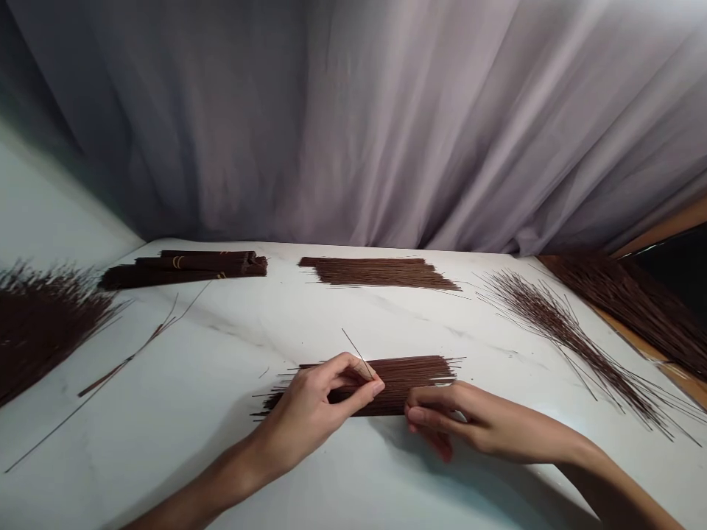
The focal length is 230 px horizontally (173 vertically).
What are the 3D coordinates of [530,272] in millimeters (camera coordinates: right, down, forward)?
(425, 22, 546)

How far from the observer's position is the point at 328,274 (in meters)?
0.514

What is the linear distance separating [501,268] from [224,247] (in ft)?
2.282

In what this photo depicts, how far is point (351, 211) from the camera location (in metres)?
0.524

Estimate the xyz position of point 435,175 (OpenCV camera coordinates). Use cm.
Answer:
(16.0, -23.1, 43.8)

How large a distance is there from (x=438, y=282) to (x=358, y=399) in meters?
0.352

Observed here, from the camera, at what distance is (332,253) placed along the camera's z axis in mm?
584

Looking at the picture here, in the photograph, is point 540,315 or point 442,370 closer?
point 442,370

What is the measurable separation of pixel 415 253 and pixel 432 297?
192 mm

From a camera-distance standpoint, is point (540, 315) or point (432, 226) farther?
point (432, 226)

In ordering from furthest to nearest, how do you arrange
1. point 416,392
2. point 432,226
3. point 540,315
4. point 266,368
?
point 432,226 → point 540,315 → point 266,368 → point 416,392

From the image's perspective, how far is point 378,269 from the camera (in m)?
0.531

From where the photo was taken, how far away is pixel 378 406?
306mm

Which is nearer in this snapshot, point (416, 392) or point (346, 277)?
point (416, 392)

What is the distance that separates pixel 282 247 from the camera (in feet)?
1.966

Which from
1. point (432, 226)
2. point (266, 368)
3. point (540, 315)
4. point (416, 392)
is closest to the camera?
point (416, 392)

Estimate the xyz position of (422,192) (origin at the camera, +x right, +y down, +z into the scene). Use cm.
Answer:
(14.3, -20.1, 47.1)

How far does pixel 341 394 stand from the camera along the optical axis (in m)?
0.269

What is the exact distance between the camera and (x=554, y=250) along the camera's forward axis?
1.862 ft

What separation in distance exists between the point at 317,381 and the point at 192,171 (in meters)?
0.512

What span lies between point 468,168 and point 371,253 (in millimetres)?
319

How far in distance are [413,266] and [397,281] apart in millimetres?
73

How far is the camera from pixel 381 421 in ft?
0.927
